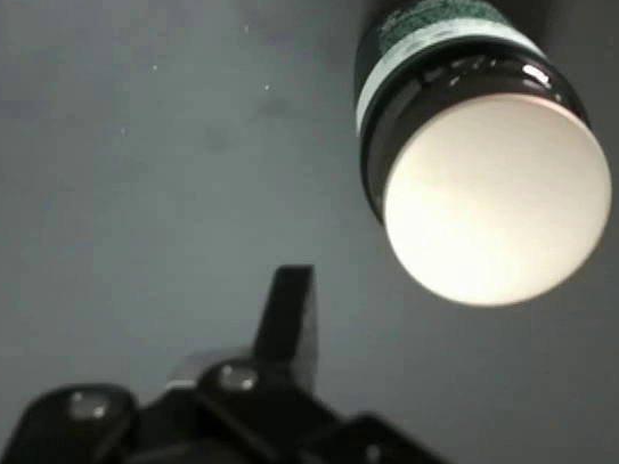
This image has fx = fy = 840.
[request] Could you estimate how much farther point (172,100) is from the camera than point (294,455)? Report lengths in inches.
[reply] 8.1 inches
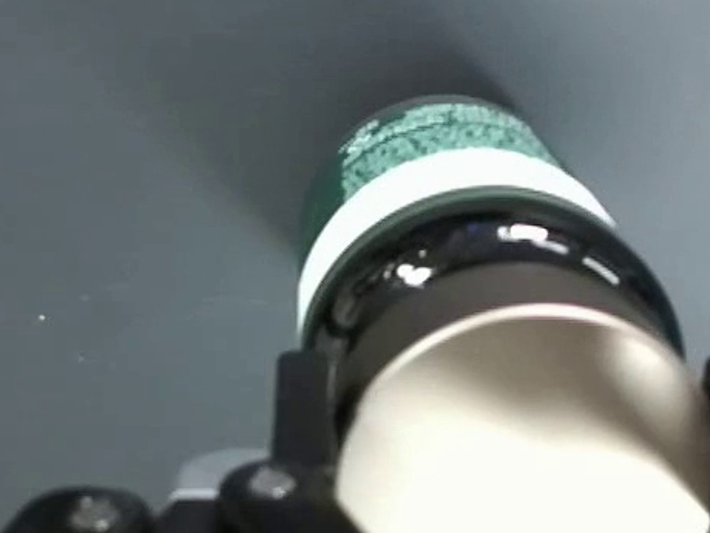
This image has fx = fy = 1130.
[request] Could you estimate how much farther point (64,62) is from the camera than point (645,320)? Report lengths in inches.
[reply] 4.3 inches
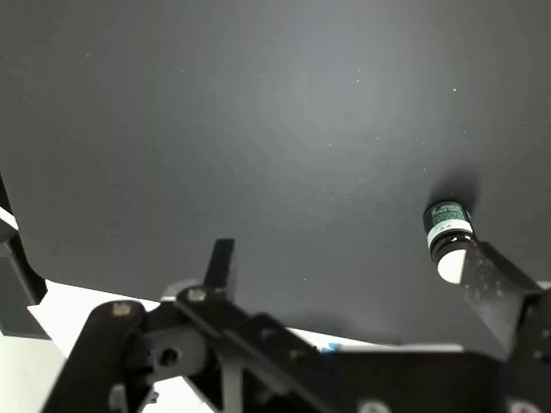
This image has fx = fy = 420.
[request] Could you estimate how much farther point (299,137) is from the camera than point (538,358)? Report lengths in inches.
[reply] 20.5 inches
